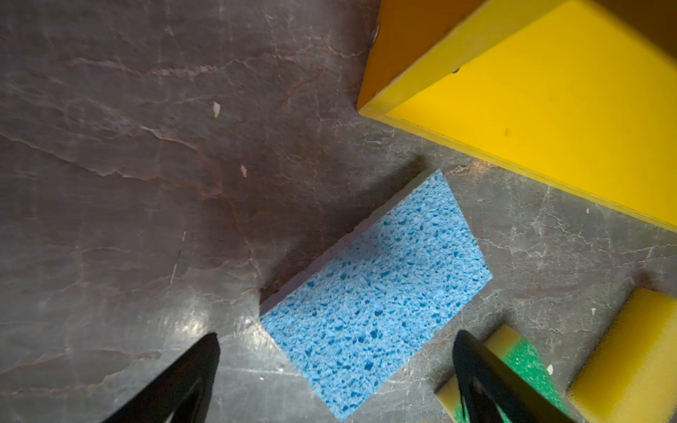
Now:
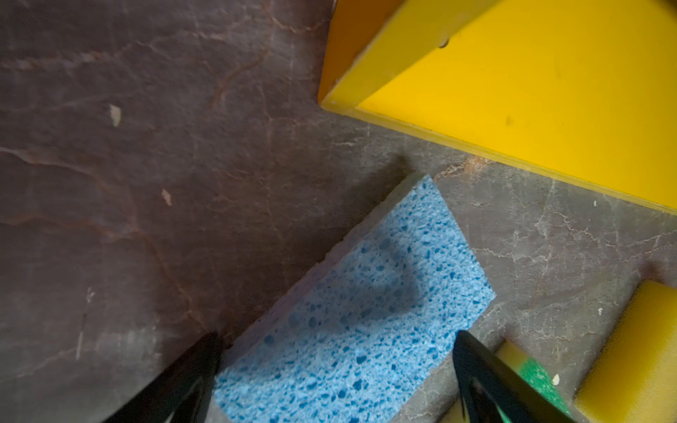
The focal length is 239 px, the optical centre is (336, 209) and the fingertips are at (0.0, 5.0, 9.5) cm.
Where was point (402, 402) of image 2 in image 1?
[409, 356]
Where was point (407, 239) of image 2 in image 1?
[420, 219]
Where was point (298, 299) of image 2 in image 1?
[333, 256]
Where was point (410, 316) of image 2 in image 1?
[419, 282]
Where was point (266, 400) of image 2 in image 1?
[304, 333]
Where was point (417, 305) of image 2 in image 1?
[425, 274]
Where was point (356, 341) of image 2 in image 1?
[375, 297]
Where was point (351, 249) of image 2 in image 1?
[376, 221]
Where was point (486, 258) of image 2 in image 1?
[486, 247]
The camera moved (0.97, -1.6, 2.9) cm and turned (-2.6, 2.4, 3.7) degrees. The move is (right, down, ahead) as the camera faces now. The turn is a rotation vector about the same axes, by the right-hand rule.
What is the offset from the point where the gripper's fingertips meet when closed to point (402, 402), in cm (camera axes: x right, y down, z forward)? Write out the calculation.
In image 1: (409, 356)
Lens distortion: small
Corrected for the turn = (409, 356) rotated by (2.6, -2.4, -3.7) degrees = (405, 335)
Disparity in y = 335 - 402 = -67 px
Pixels from centre = 335 - 209 = 126 px
Depth = (focal length * move down - pixels from centre * move ahead) / disparity = (239 * (-1.6) - 126 * 2.9) / (-67) = (-382.4 - 365.4) / (-67) = -747.8 / (-67) = 11.2 cm
Right of the camera ≈ 3.1 cm
Down from the camera ≈ 8.5 cm
From the fingertips = (right, down, depth) - fingertips = (3.1, 8.5, 11.2) - (0.0, 5.0, 9.5) = (3.1, 3.5, 1.7) cm
Would closing now pinch that exact spot? no
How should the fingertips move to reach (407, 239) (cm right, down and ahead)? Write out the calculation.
In image 1: (420, 219)
Lens distortion: small
Corrected for the turn = (420, 219) rotated by (2.6, -2.4, -3.7) degrees = (409, 203)
Disparity in y = 203 - 239 = -36 px
Pixels from centre = 203 - 209 = -6 px
Depth = (focal length * move down - pixels from centre * move ahead) / disparity = (239 * (-1.6) - (-6) * 2.9) / (-36) = (-382.4 - (-17.4)) / (-36) = -365 / (-36) = 10.1 cm
Right of the camera = (x - centre x) * depth / focal length = (407 - 336) * 10.1 / 239 = 3.0 cm
Down from the camera = (y - centre y) * depth / focal length = (239 - 209) * 10.1 / 239 = 1.3 cm
From the fingertips = (right, down, depth) - fingertips = (3.0, 1.3, 10.1) - (0.0, 5.0, 9.5) = (3.0, -3.7, 0.6) cm
Would closing now pinch that exact spot? no
